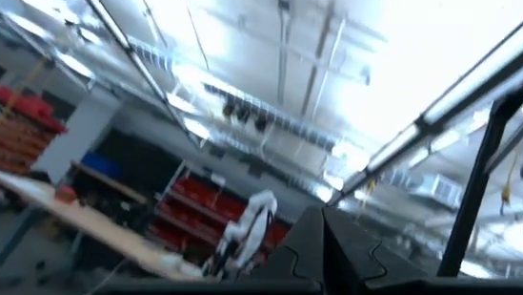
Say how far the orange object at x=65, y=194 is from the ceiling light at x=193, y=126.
The vector from the orange object at x=65, y=194 to the ceiling light at x=193, y=126 has a length of 2500 mm.
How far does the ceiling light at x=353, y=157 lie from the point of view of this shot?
Measured from the camera, the ceiling light at x=353, y=157 is 4086 mm away.
